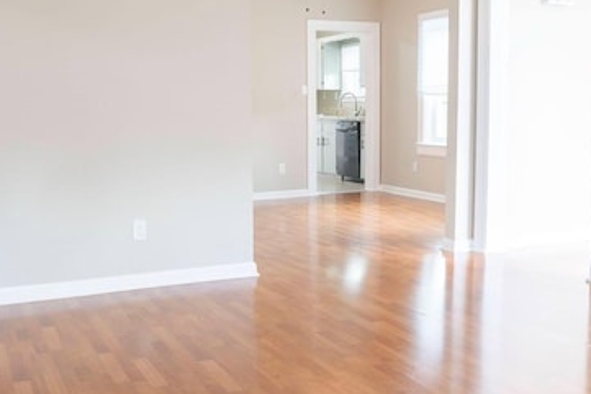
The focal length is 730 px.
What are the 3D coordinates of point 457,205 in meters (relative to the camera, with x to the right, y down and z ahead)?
(1.26, 0.06, 5.80)

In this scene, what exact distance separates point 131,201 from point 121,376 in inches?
65.8

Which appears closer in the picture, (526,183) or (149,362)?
(149,362)

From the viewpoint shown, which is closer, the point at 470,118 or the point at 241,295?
the point at 241,295

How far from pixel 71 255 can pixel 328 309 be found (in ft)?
5.32

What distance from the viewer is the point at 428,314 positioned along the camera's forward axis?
13.3 ft

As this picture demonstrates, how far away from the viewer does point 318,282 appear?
15.7 ft

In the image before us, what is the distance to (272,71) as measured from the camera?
8.73 m

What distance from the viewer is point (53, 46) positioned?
14.0 ft

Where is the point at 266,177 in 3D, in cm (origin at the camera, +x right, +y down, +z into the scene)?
(-37, -24, 888)

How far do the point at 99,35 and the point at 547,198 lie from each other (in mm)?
3774

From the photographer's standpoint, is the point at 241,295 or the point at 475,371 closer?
the point at 475,371

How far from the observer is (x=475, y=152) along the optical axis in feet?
18.9

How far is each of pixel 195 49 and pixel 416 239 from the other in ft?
8.71

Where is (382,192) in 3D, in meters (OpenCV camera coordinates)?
(1.09, -0.06, 9.36)

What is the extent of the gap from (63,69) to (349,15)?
17.8ft

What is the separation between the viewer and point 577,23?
240 inches

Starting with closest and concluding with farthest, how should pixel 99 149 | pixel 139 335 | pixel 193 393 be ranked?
pixel 193 393, pixel 139 335, pixel 99 149

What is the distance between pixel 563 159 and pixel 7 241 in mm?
4375

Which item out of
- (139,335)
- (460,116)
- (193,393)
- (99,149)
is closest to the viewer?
(193,393)

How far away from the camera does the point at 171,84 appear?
15.1ft

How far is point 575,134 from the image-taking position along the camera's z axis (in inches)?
244

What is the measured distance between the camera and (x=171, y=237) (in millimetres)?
4714
